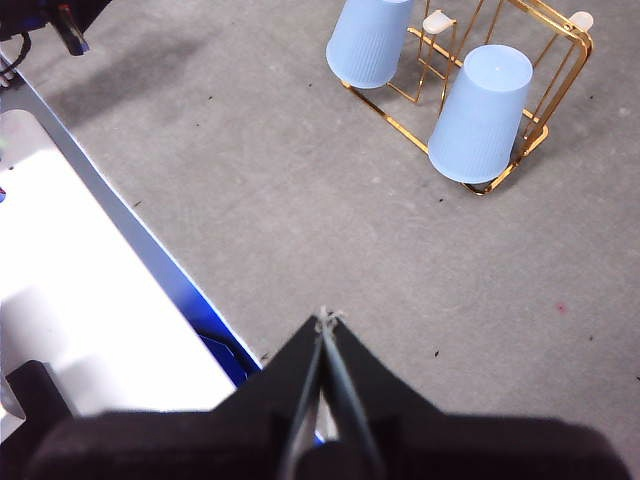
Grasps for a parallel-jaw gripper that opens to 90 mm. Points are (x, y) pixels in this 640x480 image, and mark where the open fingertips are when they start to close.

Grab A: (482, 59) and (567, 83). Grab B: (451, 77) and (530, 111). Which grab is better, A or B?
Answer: B

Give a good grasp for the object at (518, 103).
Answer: [[448, 77], [531, 115]]

